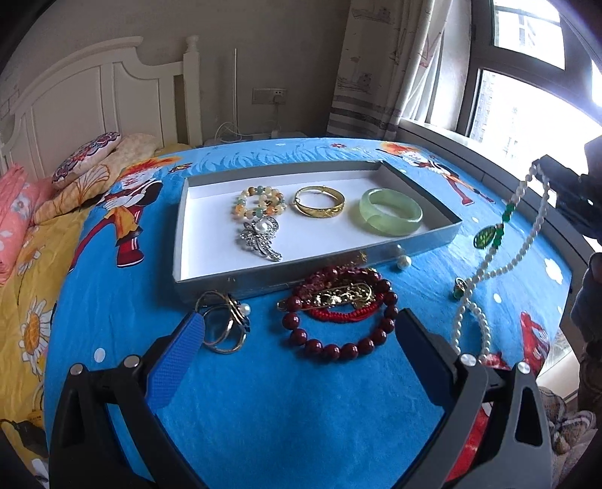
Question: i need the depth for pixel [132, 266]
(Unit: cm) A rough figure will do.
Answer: 18 centimeters or so.

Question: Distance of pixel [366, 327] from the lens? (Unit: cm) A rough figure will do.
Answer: Its depth is about 16 centimeters.

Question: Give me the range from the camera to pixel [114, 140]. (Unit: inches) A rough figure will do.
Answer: About 26 inches.

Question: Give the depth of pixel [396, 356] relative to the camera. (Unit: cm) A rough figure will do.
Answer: The depth is 14 centimeters.

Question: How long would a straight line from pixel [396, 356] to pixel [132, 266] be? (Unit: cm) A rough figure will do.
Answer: Roughly 24 centimeters in a straight line.

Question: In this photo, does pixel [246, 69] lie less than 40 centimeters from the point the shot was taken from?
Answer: no

